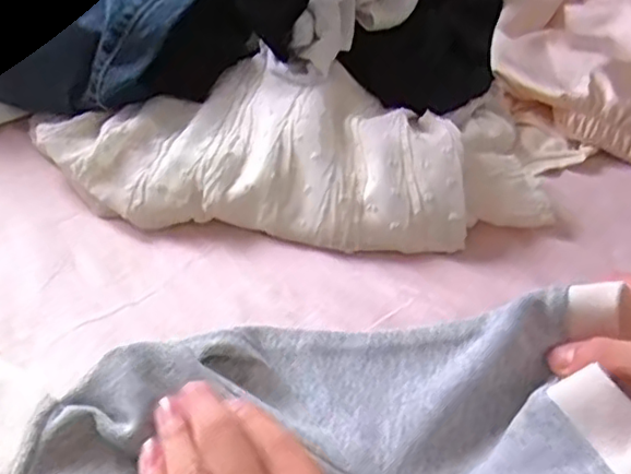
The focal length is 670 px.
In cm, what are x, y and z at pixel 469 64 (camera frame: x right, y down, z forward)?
(13.7, -15.2, 59.4)

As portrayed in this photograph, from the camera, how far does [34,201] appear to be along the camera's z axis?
1.566 feet

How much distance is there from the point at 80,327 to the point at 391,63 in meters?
0.346

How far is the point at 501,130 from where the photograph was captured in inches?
20.42

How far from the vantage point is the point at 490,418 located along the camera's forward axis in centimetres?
33.1

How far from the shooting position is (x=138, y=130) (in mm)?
490

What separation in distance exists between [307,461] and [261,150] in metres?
0.246

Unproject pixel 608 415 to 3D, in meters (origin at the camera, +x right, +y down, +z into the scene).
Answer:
(0.127, 0.077, 0.291)

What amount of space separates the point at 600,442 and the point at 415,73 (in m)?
0.370

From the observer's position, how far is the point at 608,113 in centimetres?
52.5

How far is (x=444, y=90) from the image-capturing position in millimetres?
565

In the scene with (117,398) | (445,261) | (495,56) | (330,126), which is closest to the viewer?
(117,398)

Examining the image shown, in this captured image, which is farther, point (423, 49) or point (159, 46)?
point (423, 49)

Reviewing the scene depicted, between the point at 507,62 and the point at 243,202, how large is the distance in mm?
280

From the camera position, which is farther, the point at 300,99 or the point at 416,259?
the point at 300,99

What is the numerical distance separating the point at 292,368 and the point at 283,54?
273mm

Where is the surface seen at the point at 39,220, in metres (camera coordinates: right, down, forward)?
(-0.189, -0.012, 0.461)

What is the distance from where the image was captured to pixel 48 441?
31.2 cm

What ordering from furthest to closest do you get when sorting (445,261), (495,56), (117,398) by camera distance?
1. (495,56)
2. (445,261)
3. (117,398)

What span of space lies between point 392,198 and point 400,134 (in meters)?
0.053

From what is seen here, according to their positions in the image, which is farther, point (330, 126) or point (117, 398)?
point (330, 126)

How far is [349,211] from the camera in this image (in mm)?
436

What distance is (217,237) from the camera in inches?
17.91
